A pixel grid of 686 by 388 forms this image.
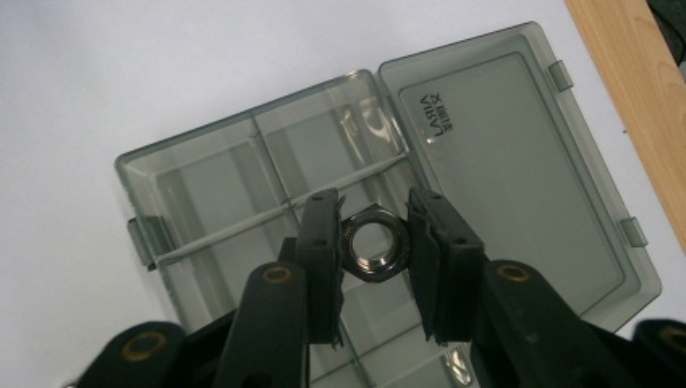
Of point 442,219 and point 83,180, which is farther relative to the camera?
point 83,180

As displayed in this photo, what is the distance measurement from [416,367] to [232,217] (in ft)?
0.458

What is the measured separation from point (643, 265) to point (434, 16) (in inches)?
8.69

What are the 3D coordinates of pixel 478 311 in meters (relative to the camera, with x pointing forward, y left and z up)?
(0.072, -0.028, -0.024)

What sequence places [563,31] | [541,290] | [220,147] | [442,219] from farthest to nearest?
[563,31] > [220,147] > [442,219] > [541,290]

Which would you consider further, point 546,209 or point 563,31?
point 563,31

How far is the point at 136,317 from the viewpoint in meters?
0.188

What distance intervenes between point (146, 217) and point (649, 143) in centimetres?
34.7

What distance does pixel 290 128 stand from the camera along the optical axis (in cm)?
21.2

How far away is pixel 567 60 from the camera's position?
251mm

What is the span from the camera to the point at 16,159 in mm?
185

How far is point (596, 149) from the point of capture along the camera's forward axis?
0.239 m

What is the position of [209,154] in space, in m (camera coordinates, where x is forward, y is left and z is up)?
(0.202, 0.076, 0.023)

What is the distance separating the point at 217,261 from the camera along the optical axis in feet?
0.645

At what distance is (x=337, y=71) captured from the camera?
0.727 ft

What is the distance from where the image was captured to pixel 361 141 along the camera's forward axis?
0.218m

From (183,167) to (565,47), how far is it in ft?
0.895

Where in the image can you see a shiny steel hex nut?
(372, 241)
